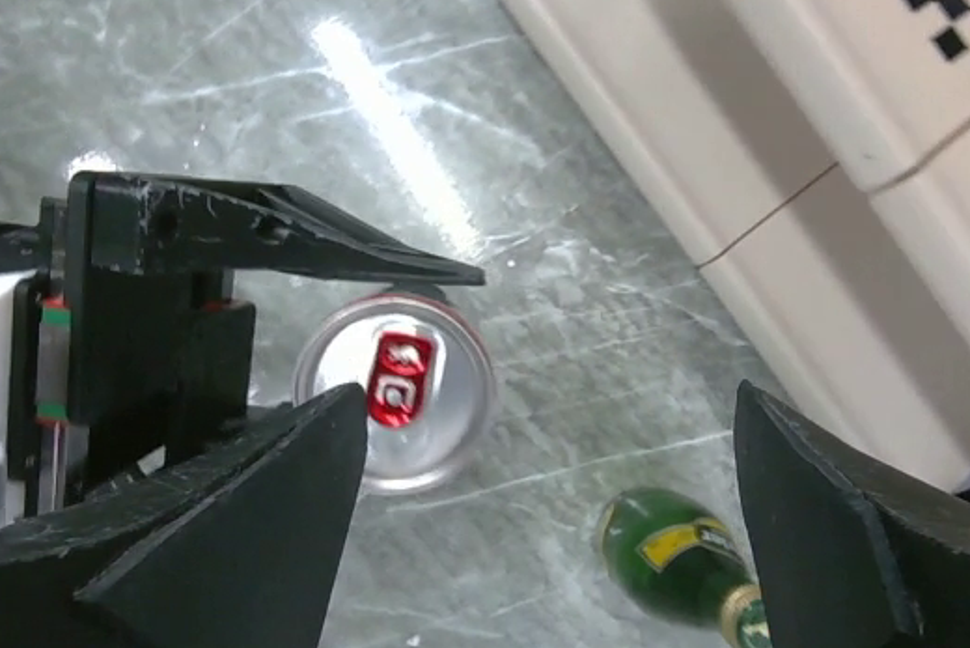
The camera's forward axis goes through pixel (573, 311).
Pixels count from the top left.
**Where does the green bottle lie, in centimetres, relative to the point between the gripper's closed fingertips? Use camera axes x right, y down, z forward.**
5.4, 10.2, 22.3

